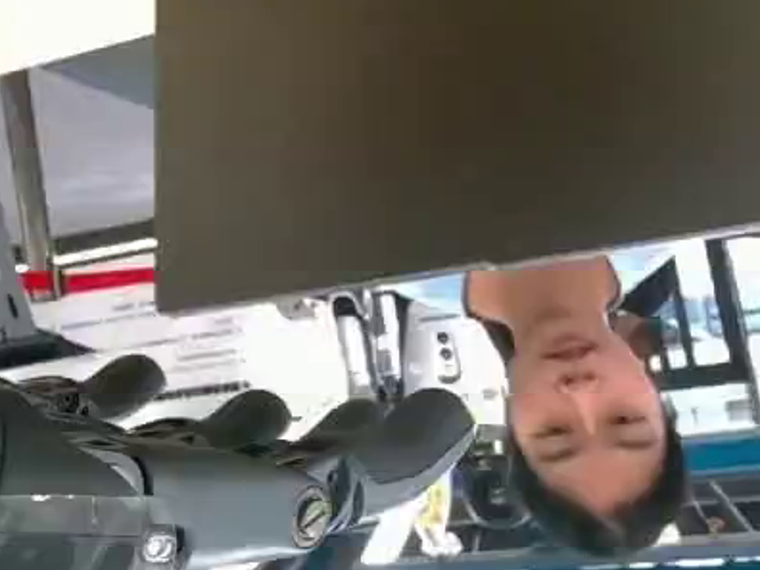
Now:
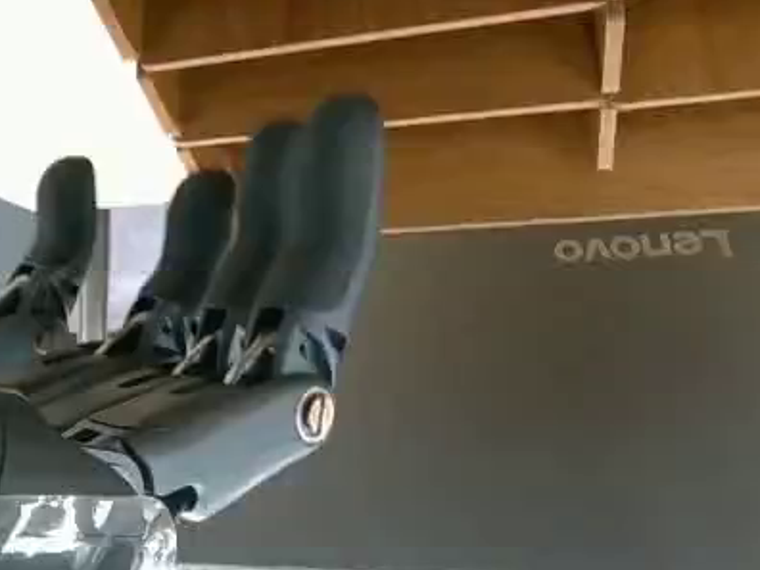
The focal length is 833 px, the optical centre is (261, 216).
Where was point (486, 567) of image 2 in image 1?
[448, 263]
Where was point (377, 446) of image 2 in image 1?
[345, 180]
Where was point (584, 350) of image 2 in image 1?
[521, 66]
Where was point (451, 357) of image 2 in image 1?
[403, 94]
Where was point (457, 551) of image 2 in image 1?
[429, 251]
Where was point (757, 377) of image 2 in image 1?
[673, 61]
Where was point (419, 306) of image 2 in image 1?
[367, 55]
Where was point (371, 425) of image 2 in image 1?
[338, 163]
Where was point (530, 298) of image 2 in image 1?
[468, 31]
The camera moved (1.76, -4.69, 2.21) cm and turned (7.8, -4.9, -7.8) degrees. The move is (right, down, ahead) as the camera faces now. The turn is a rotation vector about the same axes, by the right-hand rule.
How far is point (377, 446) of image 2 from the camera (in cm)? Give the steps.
In image 1: (345, 180)
Lens distortion: small
With the camera's turn undone = (345, 180) rotated by (-7.8, 4.9, 7.8) degrees = (415, 311)
Disparity in y = 311 - 446 = -135 px
Pixels from centre = 311 - 216 = 95 px
Depth = (focal length * move down - pixels from centre * move ahead) / disparity = (833 * (-4.69) - 95 * 2.21) / (-135) = (-3906.77 - 209.95) / (-135) = -4116.72 / (-135) = 30.5 cm
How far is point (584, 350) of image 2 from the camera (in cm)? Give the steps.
In image 1: (521, 66)
Lens distortion: small
With the camera's turn undone = (521, 66) rotated by (-7.8, 4.9, 7.8) degrees = (608, 220)
Disparity in y = 220 - 350 = -130 px
Pixels from centre = 220 - 216 = 4 px
Depth = (focal length * move down - pixels from centre * move ahead) / disparity = (833 * (-4.69) - 4 * 2.21) / (-130) = (-3906.77 - 8.84) / (-130) = -3915.61 / (-130) = 30.1 cm
